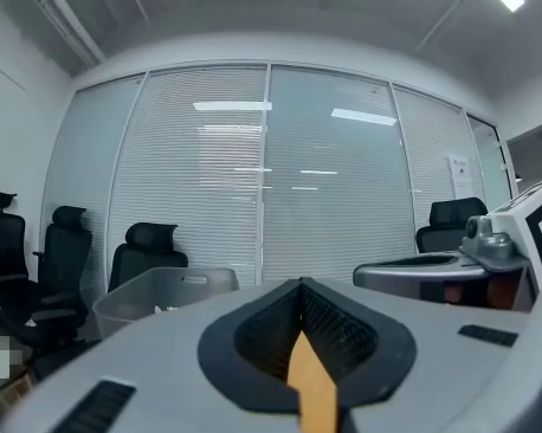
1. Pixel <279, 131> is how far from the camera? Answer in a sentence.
Seen from the camera, pixel <279, 131> lies at a depth of 42.2 in.
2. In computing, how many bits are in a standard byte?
Eight bits
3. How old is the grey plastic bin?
Can't tell from the photo.
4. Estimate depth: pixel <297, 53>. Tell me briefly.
The distance from the camera to pixel <297, 53> is 43.0 in.
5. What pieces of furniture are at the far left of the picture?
Black office chairs
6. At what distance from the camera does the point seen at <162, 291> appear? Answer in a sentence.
The image puts the point seen at <162, 291> at a depth of 20.5 in.
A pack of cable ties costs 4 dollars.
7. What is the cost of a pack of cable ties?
A pack of cable ties costs 4 dollars.
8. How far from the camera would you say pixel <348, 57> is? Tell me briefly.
The image puts pixel <348, 57> at a depth of 42.8 in.
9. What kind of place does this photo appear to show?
It looks like an indoor office with a glass partition and blinds.
